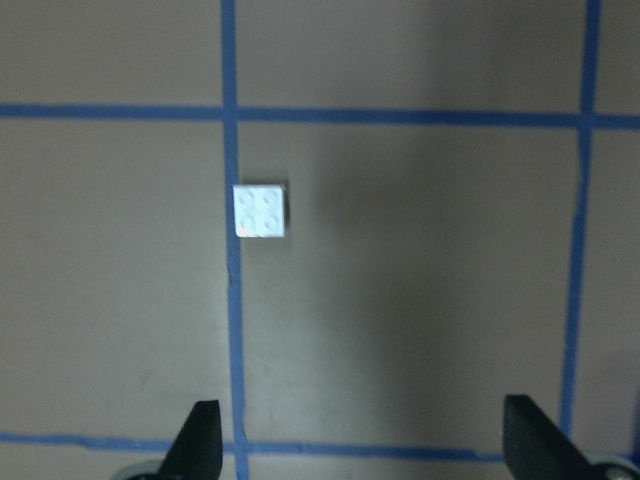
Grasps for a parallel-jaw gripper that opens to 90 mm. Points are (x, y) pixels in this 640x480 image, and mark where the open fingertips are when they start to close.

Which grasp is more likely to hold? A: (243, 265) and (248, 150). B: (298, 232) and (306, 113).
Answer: A

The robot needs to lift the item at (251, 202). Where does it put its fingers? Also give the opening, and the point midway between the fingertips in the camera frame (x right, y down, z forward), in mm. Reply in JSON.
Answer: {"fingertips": [[223, 209], [301, 209]], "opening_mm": 55, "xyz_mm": [-42, -23, 326]}

